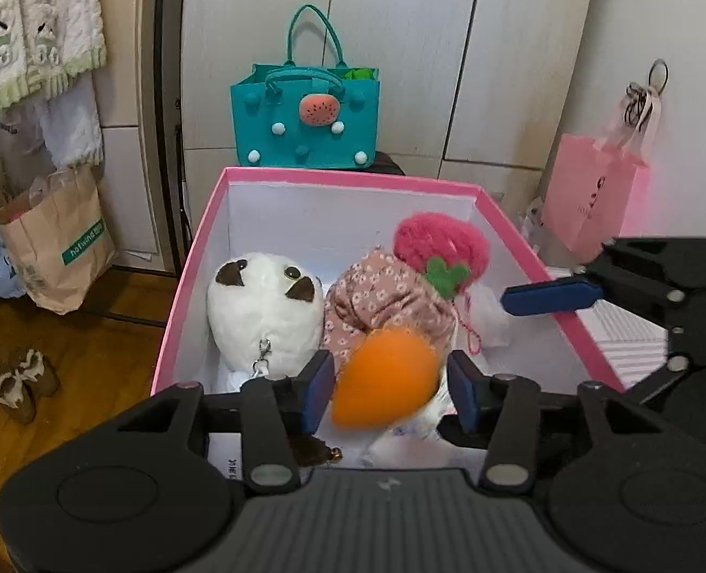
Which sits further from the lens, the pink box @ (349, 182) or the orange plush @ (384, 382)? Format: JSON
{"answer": "pink box"}
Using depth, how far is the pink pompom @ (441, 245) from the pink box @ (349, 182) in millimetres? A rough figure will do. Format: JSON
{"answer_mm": 98}
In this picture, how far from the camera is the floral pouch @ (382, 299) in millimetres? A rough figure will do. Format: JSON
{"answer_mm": 236}
